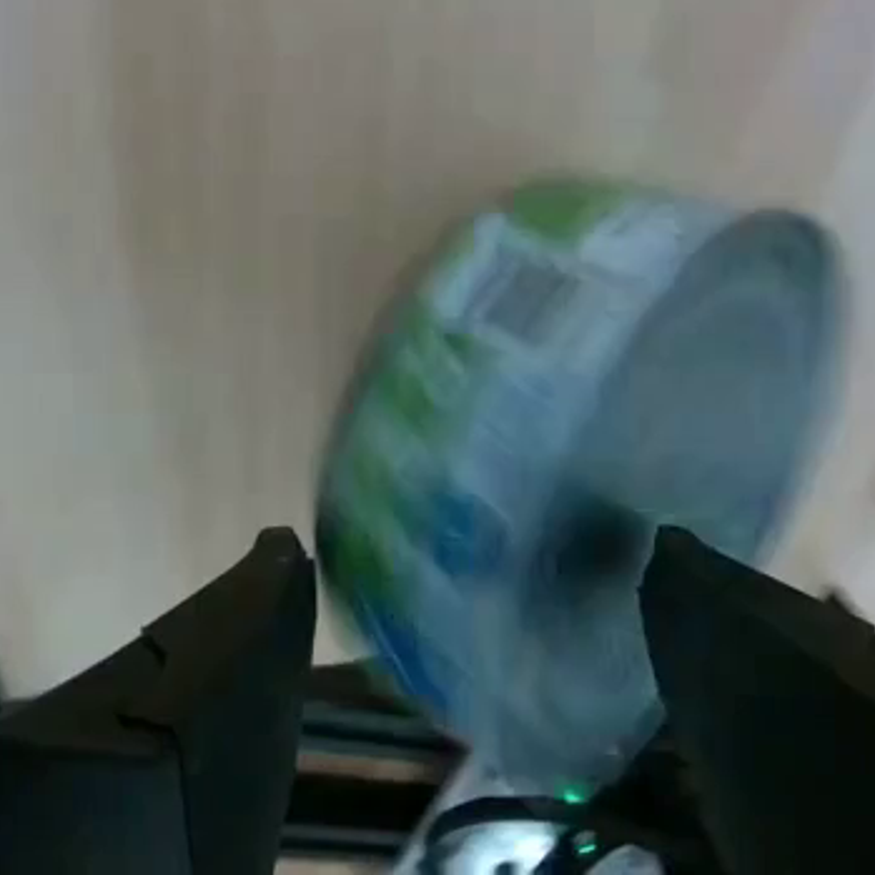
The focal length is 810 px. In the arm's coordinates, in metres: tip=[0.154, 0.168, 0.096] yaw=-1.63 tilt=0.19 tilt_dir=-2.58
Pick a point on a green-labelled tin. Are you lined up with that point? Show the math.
Green-labelled tin: at (597, 450)
Going straight down, the gripper lands at: (476, 572)
Gap right in the image ~ 0.015 m
Gap up in the image ~ 0.017 m
Image right, in the arm's axes = (cos(yaw), sin(yaw)) = (cos(-1.63), sin(-1.63)) = (-0.059, -0.998)
Image up, in the arm's axes = (-sin(yaw), cos(yaw)) = (0.998, -0.059)
Move = gap right * image right + gap up * image up = 0.015 * (-0.059, -0.998) + 0.017 * (0.998, -0.059) = (0.016, -0.016) m
New position = tip + move = (0.154, 0.168) + (0.016, -0.016) = (0.170, 0.152) m
Length of the move = sqrt(0.016**2 + (-0.016)**2) = 0.023 m
Lined up (within 0.02 m)? 0.023 >= 0.02, so no
